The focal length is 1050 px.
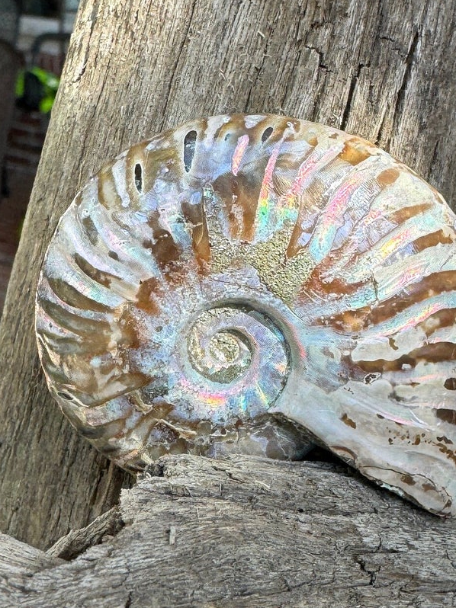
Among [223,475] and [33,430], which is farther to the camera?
[33,430]

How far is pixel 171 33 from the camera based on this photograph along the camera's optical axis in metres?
0.91

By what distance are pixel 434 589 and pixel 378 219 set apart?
281 mm

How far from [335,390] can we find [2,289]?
14.5 ft

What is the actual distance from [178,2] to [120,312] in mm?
267

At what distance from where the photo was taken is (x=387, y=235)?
80 cm

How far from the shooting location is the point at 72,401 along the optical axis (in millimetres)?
859

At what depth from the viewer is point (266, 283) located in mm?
822

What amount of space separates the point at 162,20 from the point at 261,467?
389 mm

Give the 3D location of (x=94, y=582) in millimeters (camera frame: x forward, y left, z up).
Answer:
(673, 87, -182)

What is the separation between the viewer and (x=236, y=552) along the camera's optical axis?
71 centimetres

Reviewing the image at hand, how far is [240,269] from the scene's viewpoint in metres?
0.83

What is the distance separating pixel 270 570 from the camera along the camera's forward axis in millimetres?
709

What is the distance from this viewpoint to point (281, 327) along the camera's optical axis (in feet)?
2.72

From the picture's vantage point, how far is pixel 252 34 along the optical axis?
0.89 m

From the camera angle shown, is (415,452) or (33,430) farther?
(33,430)

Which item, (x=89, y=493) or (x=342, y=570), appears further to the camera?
(x=89, y=493)

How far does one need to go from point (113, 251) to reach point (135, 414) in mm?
130

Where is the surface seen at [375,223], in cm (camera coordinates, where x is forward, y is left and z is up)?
(80, -11, 6)

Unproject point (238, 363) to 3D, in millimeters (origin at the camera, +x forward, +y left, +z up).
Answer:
(825, -8, -47)

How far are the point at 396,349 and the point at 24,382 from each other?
364 millimetres
